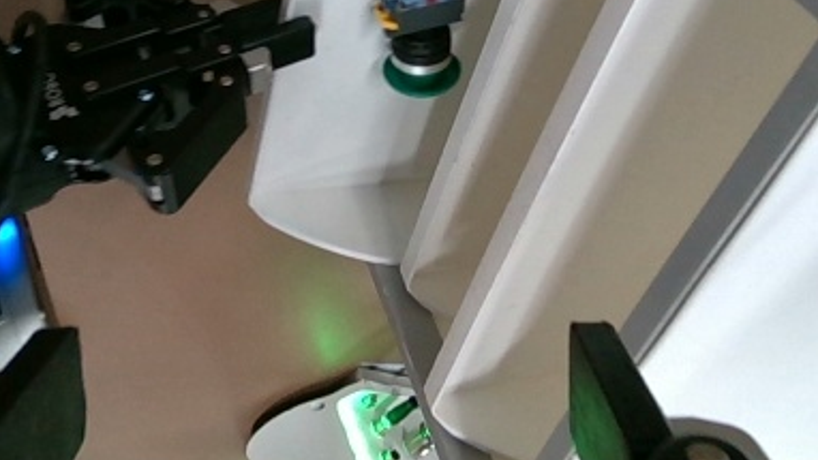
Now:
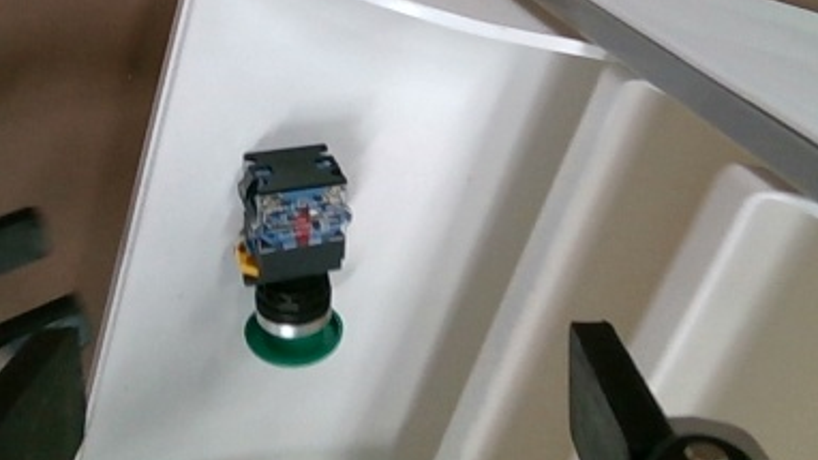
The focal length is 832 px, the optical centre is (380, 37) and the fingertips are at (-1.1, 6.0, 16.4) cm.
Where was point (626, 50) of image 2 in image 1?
out of view
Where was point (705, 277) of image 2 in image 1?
[633, 5]
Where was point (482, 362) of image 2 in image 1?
[474, 86]
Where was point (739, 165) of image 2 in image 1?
out of view
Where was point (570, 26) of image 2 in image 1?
out of view
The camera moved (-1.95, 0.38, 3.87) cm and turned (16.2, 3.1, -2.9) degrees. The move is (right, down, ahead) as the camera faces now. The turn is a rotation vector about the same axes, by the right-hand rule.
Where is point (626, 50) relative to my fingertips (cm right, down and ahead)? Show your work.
Same point in image 1: out of view, so can't triangulate
Depth by eye ≈ 24.6 cm
Right of the camera = (x − centre x) × depth ÷ focal length = (626 − 380) × 24.6 ÷ 832 = 7.3 cm
Down from the camera = (y − centre y) × depth ÷ focal length = (50 − 37) × 24.6 ÷ 832 = 0.4 cm
From the fingertips = (right, down, depth) − fingertips = (7.3, 0.4, 24.6) − (-1.1, 6.0, 16.4) = (8.4, -5.6, 8.2) cm
Between the fingers? no
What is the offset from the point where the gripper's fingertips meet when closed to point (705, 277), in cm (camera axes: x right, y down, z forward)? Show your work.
Same point in image 1: (633, 5)
Lens distortion: small
Corrected for the turn = (633, 5) rotated by (-16.2, -3.1, 2.9) degrees = (587, 255)
Disparity in x = 587 − 705 = -118 px
Pixels from centre = 587 − 380 = 207 px
Depth = (focal length × move right − pixels from centre × move ahead) ÷ disparity = (832 × (-1.95) − 207 × 3.87) ÷ (-118) = (-1622.4 − 801.09) ÷ (-118) = -2423.49 ÷ (-118) = 20.5 cm
Right of the camera = (x − centre x) × depth ÷ focal length = (705 − 380) × 20.5 ÷ 832 = 8.0 cm
Down from the camera = (y − centre y) × depth ÷ focal length = (277 − 37) × 20.5 ÷ 832 = 5.9 cm
From the fingertips = (right, down, depth) − fingertips = (8.0, 5.9, 20.5) − (-1.1, 6.0, 16.4) = (9.1, -0.1, 4.1) cm
Between the fingers? no
